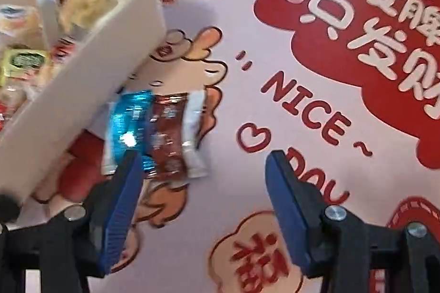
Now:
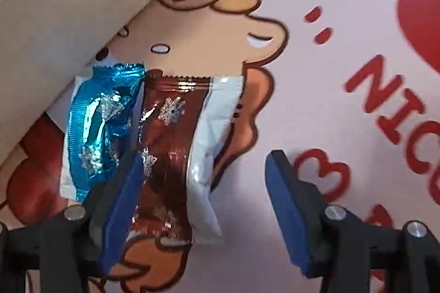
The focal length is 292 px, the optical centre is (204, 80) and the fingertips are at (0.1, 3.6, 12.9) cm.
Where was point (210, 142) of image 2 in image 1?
[191, 127]
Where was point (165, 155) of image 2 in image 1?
[168, 135]
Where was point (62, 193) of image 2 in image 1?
[104, 172]
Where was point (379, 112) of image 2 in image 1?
[283, 100]
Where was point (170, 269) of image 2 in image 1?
[178, 203]
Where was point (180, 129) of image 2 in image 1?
[174, 122]
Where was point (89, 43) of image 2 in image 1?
[113, 84]
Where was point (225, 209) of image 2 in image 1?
[205, 161]
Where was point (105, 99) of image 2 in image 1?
[133, 110]
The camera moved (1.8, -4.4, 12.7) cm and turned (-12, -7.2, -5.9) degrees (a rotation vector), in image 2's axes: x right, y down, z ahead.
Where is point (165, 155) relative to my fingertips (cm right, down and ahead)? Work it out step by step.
Same point in image 1: (168, 135)
Lens distortion: small
Corrected for the turn = (168, 135) rotated by (12, 7.2, 5.9) degrees = (203, 71)
Disparity in y = 71 - 155 = -84 px
Pixels from centre = 71 - 80 = -9 px
Depth = (focal length · move down - pixels from centre · move ahead) / disparity = (292 · (-4.4) - (-9) · 12.7) / (-84) = (-1284.8 - (-114.3)) / (-84) = -1170.5 / (-84) = 13.9 cm
Right of the camera = (x - centre x) · depth / focal length = (165 - 204) · 13.9 / 292 = -1.9 cm
Down from the camera = (y - centre y) · depth / focal length = (155 - 80) · 13.9 / 292 = 3.6 cm
From the fingertips = (right, down, depth) - fingertips = (-1.9, 3.6, 13.9) - (0.1, 3.6, 12.9) = (-2.0, 0.0, 1.0) cm
Between the fingers? maybe
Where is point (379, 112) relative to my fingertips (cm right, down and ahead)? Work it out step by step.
Same point in image 1: (283, 100)
Lens distortion: noticeable, but triangulation still works here
Corrected for the turn = (283, 100) rotated by (12, 7.2, 5.9) degrees = (325, 49)
Disparity in y = 49 - 112 = -63 px
Pixels from centre = 49 - 80 = -31 px
Depth = (focal length · move down - pixels from centre · move ahead) / disparity = (292 · (-4.4) - (-31) · 12.7) / (-63) = (-1284.8 - (-393.7)) / (-63) = -891.1 / (-63) = 14.1 cm
Right of the camera ≈ 9.8 cm
Down from the camera ≈ 1.8 cm
From the fingertips = (right, down, depth) - fingertips = (9.8, 1.8, 14.1) - (0.1, 3.6, 12.9) = (9.7, -1.8, 1.2) cm
Between the fingers? no
